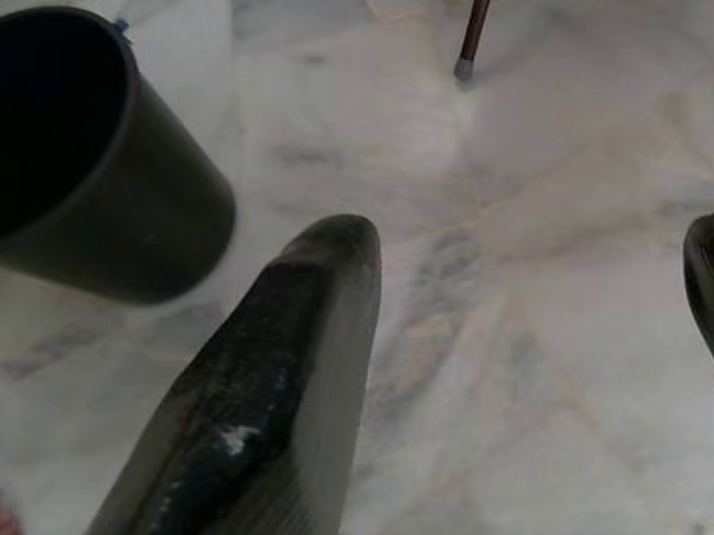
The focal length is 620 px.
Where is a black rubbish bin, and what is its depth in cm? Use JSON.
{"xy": [114, 160], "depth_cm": 66.3}
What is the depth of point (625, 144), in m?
0.823
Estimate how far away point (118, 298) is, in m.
0.815
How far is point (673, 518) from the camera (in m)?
0.639
